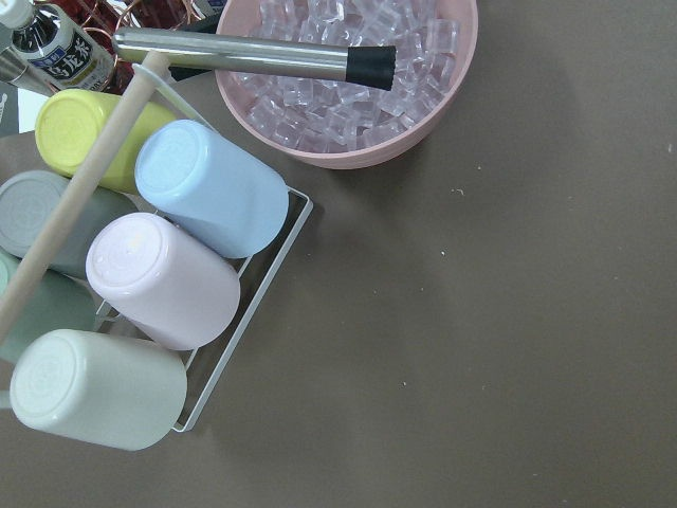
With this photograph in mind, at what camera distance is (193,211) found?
0.991 feet

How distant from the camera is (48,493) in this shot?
1.434ft

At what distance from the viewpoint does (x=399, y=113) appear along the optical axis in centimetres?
39.2

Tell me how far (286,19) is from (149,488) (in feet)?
1.36

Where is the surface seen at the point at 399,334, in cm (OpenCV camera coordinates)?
(4.9, 6.4, 40.2)

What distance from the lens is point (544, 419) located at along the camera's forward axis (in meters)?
0.37

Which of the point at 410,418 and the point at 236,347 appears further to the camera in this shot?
the point at 236,347

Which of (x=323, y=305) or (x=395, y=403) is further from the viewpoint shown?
(x=323, y=305)

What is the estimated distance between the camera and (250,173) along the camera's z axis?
12.70 inches

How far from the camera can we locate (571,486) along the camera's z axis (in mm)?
352

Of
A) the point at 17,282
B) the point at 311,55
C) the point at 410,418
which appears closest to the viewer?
the point at 17,282

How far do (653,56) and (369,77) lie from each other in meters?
0.25

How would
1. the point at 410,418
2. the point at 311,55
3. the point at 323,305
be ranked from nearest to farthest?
the point at 311,55 < the point at 410,418 < the point at 323,305

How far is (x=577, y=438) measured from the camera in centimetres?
35.8

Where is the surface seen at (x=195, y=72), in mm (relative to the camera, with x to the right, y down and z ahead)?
(-146, -187, 499)

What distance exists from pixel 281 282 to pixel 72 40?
0.30 meters

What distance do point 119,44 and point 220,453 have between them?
1.057 ft

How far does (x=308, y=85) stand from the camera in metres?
0.41

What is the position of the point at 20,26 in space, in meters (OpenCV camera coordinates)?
(-0.286, -0.207, 0.439)

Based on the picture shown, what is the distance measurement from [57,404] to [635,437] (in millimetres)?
379

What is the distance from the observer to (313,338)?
0.42 m

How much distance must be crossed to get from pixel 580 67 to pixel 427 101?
14.5cm

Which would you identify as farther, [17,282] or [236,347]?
[236,347]
